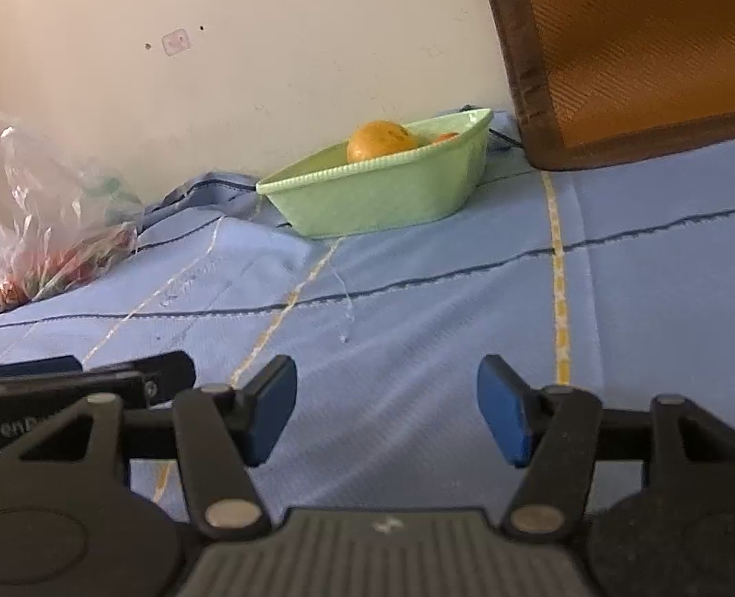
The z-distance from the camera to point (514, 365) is 20 cm.
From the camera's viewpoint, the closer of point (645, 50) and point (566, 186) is point (566, 186).
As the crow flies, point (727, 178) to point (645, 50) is 22 cm.
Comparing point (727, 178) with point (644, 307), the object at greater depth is point (727, 178).
